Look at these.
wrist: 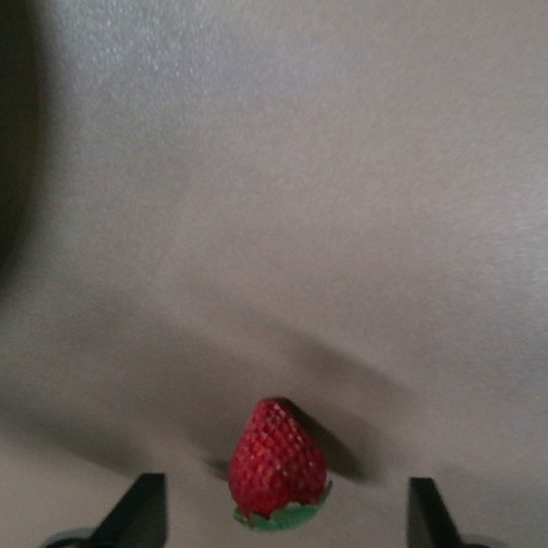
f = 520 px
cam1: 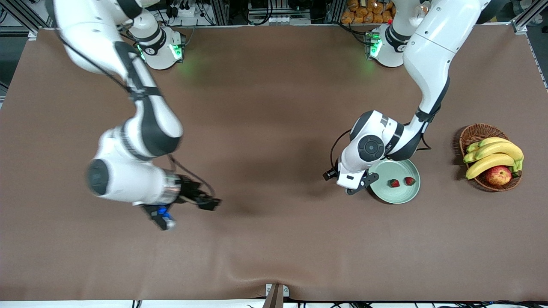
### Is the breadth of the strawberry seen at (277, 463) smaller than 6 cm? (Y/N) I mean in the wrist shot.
Y

